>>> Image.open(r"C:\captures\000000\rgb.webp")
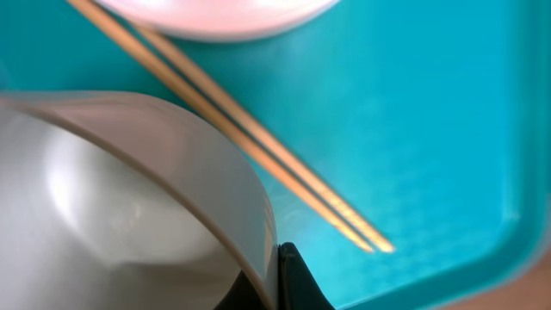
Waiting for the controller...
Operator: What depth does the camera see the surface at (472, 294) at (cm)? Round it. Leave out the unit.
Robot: 22
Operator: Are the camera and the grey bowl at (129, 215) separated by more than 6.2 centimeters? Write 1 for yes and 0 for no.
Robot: 1
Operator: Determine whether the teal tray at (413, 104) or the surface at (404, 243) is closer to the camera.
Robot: teal tray at (413, 104)
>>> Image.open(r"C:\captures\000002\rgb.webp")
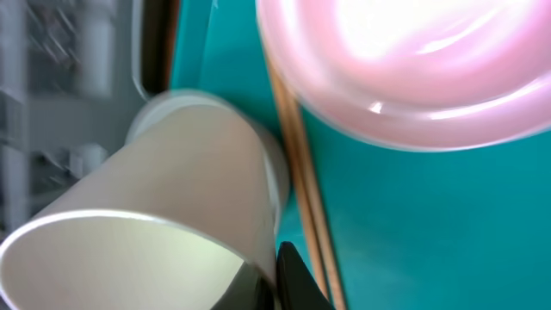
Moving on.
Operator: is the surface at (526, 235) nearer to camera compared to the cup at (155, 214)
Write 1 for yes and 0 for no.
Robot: 0
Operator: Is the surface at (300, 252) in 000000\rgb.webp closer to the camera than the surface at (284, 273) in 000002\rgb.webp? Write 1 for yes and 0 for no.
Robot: 0
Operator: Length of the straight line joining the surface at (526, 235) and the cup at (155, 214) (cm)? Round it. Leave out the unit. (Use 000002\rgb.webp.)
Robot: 19
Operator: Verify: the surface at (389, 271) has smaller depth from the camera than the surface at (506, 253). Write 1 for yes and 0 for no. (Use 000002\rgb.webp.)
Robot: 0
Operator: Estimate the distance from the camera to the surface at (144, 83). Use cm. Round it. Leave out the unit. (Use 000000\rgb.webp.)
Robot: 15
